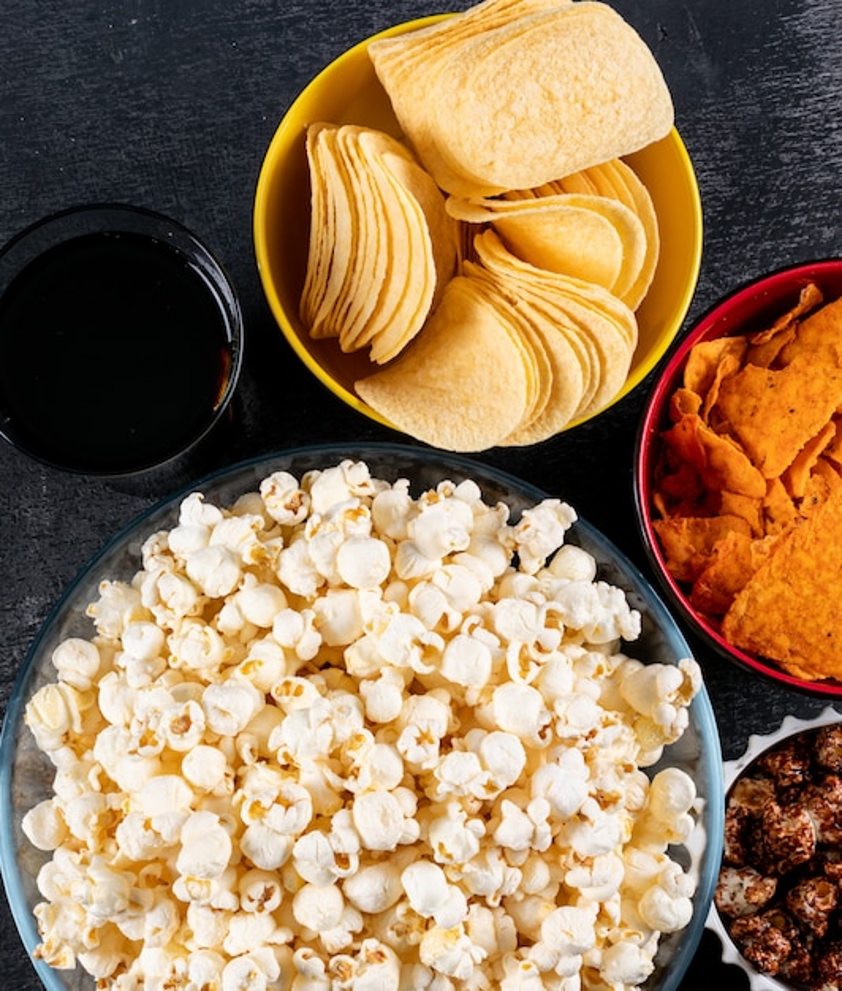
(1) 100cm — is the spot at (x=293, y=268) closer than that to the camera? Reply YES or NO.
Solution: YES
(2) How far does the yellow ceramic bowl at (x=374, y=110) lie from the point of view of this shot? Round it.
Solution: 57cm
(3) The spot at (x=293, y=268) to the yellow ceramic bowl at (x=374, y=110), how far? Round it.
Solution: 6cm
